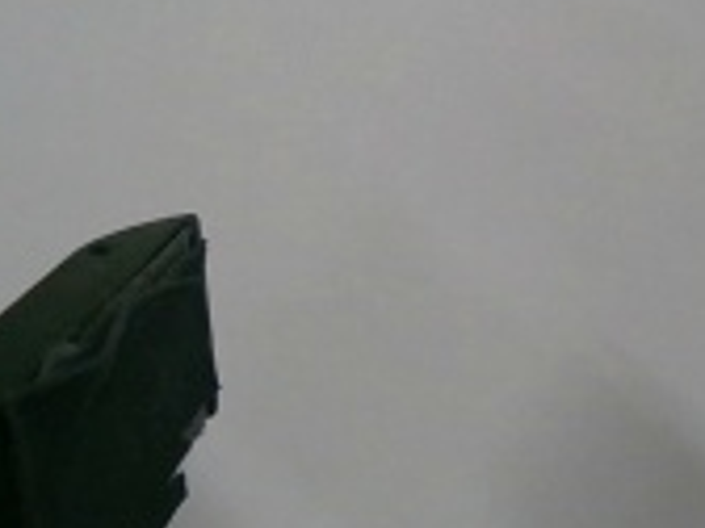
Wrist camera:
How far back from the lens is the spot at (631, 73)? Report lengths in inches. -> 6.9 inches
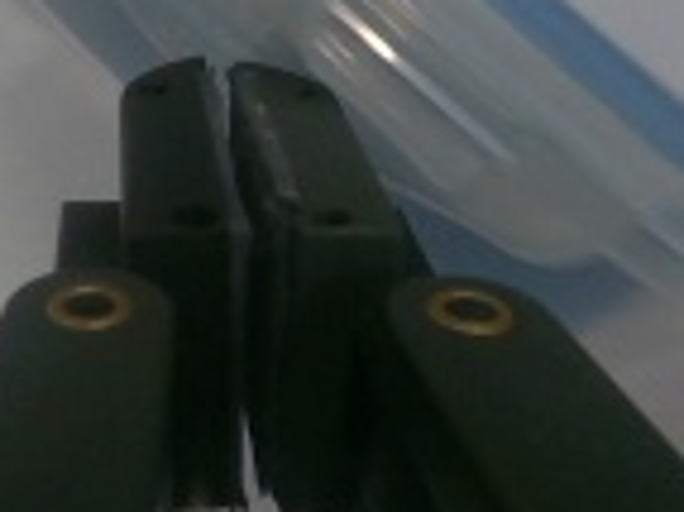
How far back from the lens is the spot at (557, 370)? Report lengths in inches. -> 3.0 inches
